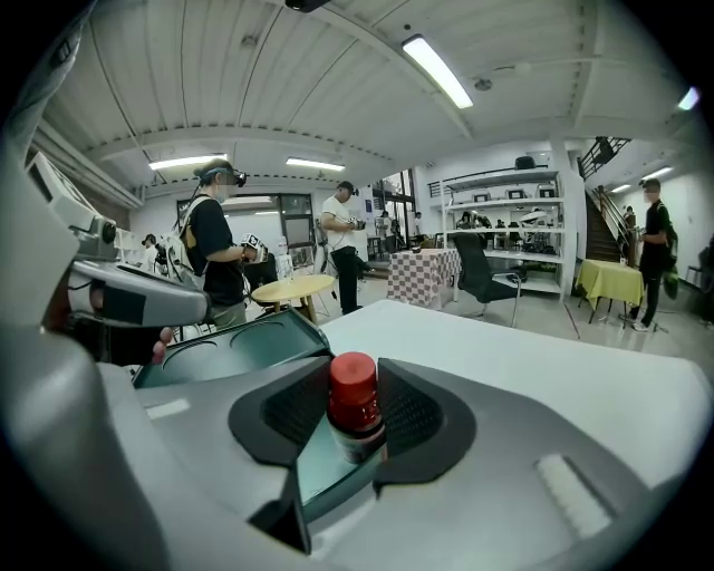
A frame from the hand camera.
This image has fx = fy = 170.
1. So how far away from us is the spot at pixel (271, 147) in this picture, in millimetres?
2475 millimetres
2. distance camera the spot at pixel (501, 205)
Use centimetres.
204.5 centimetres
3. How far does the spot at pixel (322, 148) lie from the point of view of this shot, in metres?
2.596 metres
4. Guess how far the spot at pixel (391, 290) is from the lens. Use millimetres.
2208 millimetres
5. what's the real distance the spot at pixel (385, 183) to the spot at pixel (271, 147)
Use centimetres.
375.7 centimetres
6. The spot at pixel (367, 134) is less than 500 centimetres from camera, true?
yep
